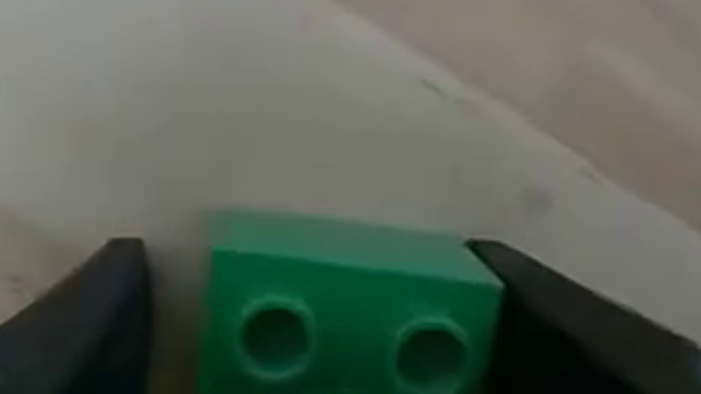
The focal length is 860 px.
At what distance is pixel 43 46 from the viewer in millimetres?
102

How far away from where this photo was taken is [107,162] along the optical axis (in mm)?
107

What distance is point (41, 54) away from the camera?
0.102 meters

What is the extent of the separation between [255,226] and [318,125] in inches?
0.69

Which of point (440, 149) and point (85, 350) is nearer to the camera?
point (85, 350)

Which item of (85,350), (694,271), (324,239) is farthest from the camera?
(694,271)

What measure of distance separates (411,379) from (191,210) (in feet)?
0.119

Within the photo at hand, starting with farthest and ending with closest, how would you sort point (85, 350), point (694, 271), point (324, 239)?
point (694, 271)
point (324, 239)
point (85, 350)

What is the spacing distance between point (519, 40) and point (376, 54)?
1.8cm

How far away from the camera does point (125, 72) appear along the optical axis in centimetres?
10.4

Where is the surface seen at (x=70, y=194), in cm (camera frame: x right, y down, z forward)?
(-3.6, 0.0, 10.7)

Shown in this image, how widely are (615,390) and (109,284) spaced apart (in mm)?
49

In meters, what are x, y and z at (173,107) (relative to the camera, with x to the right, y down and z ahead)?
(-0.023, -0.011, 0.106)

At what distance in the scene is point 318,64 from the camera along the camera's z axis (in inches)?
4.26

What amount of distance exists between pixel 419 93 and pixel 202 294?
0.038 metres

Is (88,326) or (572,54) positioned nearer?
(88,326)

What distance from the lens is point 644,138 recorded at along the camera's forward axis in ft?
0.386

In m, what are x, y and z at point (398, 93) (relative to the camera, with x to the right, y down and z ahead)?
(0.006, -0.013, 0.111)

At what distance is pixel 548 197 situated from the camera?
0.386ft

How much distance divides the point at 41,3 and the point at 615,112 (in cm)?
7.4

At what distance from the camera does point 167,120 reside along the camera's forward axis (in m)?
0.107

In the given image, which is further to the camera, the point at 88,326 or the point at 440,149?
the point at 440,149

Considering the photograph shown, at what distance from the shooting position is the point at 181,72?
0.106 m
